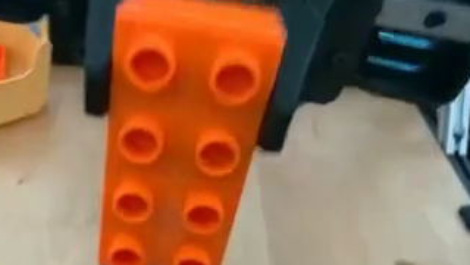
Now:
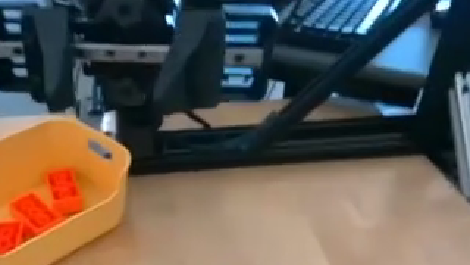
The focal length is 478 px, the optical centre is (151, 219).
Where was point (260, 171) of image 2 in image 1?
hidden
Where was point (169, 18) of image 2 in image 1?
out of view
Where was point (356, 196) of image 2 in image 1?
[315, 122]
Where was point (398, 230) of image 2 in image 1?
[350, 163]
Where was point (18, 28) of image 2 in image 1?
out of view
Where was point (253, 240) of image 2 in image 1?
hidden
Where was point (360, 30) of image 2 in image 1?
out of view
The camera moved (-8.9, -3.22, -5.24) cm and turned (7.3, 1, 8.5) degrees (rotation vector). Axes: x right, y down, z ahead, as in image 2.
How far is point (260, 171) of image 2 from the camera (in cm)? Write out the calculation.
Match in image 1: hidden, so can't triangulate
Estimated depth ~ 58.8 cm
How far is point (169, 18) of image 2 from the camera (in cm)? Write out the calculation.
Match in image 1: out of view, so can't triangulate
Estimated depth ~ 30.0 cm
